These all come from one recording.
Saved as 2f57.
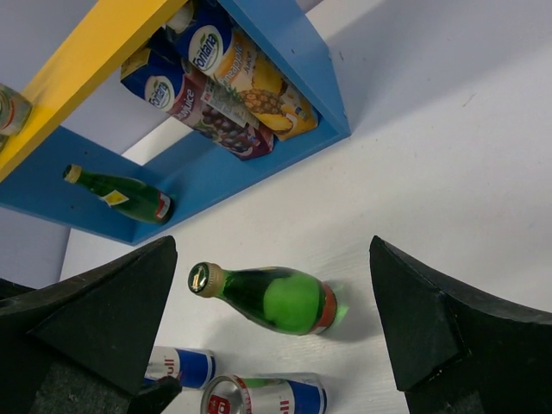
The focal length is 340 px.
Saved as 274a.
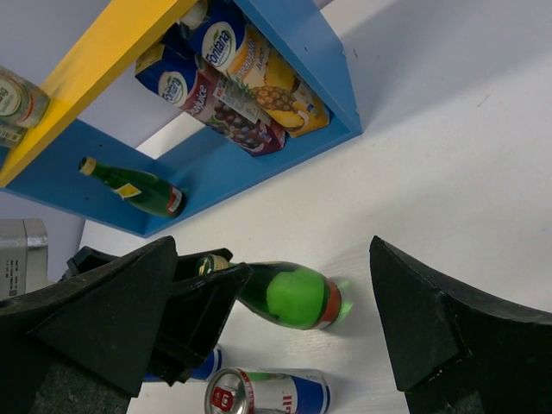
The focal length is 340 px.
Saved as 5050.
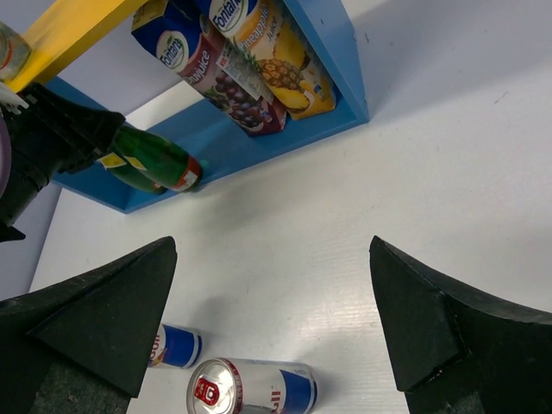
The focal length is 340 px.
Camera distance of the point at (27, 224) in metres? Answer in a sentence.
The point at (27, 224) sits about 0.839 metres away.

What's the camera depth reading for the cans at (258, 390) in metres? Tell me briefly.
0.267 metres.

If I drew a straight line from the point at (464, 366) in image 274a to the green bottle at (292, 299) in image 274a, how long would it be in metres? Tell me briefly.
roughly 0.255 metres

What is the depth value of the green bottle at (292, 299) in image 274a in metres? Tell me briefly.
0.318 metres.

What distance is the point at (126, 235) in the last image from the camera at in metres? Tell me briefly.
0.648 metres, roughly.

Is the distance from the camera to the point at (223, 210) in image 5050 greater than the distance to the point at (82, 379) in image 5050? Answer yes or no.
Yes

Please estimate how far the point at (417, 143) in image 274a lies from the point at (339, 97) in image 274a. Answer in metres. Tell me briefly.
Roughly 0.112 metres.

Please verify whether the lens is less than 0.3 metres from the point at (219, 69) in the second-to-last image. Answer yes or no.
No

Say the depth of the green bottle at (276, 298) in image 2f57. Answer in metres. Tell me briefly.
Roughly 0.309 metres from the viewpoint.

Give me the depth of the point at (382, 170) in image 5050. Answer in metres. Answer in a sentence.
It's roughly 0.406 metres from the lens.

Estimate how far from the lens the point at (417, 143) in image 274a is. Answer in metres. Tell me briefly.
About 0.410 metres from the camera.

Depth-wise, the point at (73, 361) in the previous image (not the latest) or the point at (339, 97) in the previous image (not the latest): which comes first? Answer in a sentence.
The nearer one is the point at (73, 361) in the previous image (not the latest).

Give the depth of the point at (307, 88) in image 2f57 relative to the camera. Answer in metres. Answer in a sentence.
It's 0.390 metres away.

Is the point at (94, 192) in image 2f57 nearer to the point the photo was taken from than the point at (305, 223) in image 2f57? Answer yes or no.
No

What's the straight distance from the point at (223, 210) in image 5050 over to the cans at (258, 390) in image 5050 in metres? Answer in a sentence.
They're about 0.303 metres apart.

